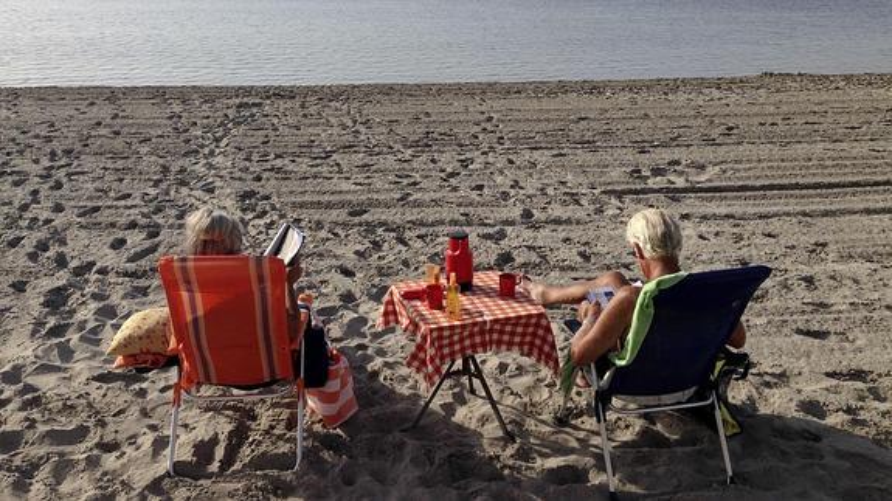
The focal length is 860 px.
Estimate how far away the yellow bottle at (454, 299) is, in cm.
390.6
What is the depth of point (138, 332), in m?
4.06
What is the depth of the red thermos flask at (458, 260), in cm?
421.1
